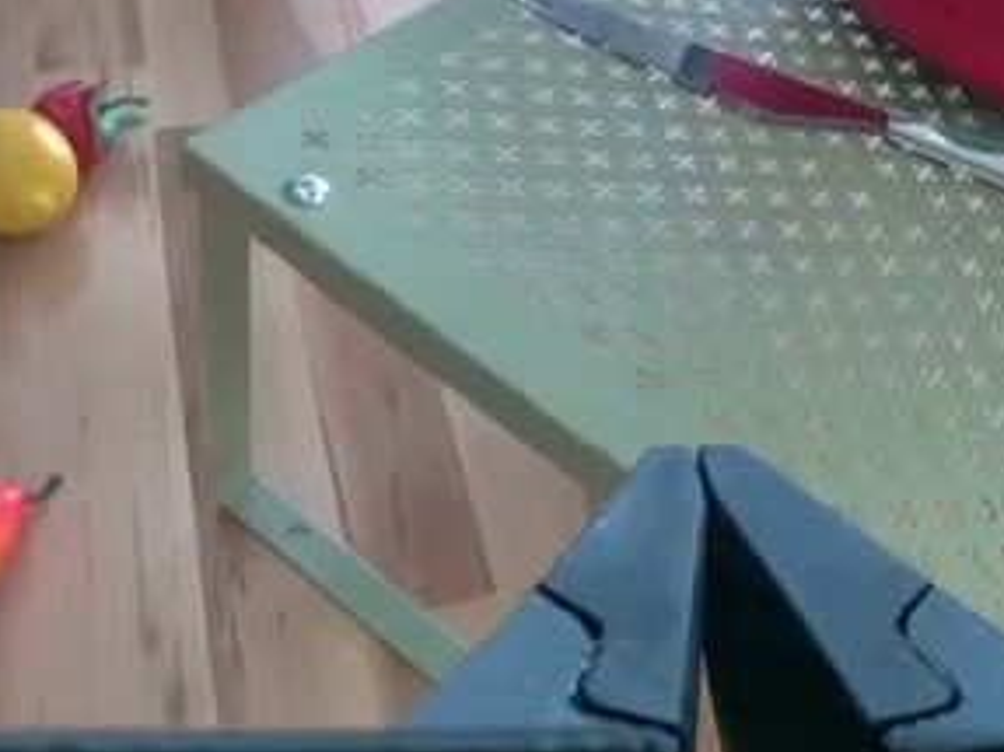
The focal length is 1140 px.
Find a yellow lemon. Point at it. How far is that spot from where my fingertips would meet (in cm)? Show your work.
Where the fingertips would meet: pixel (712, 482), depth ≈ 10.9 cm
Yellow lemon: pixel (8, 162), depth ≈ 39.1 cm
Ahead = object depth − fingertip depth = 39.1 − 10.9 = 28.2 cm
Right of the fingertips ≈ -21.7 cm
Down from the fingertips ≈ -6.3 cm
Total distance = √(ahead² + right² + down²) = √(28.2² + (-21.7)² + (-6.3)²) = 36.1 cm
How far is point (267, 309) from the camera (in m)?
0.42
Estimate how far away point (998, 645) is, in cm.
6.6
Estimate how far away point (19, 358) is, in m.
0.38
